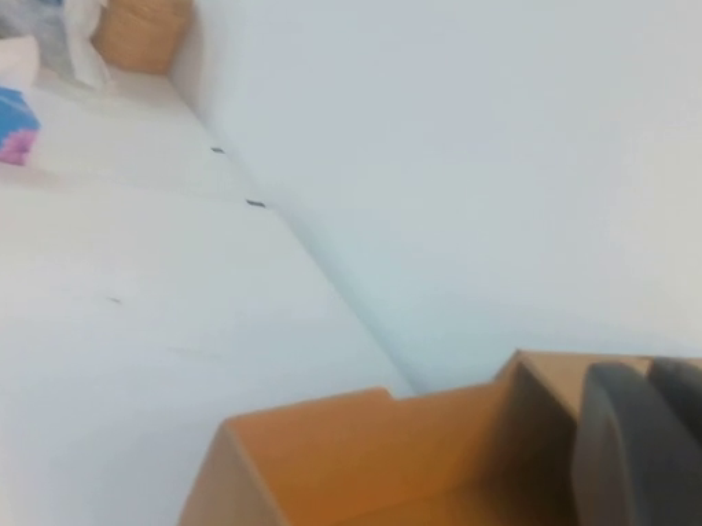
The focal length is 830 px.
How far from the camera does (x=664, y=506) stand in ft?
0.240

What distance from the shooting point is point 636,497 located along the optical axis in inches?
2.97

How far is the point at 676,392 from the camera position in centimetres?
10.2

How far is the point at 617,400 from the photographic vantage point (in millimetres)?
99

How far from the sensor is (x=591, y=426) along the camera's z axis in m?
0.112

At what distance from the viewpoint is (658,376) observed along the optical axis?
10.8cm

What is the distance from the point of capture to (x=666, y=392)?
0.102 m

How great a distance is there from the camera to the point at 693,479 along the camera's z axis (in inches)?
3.10

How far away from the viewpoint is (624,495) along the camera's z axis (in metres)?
0.077
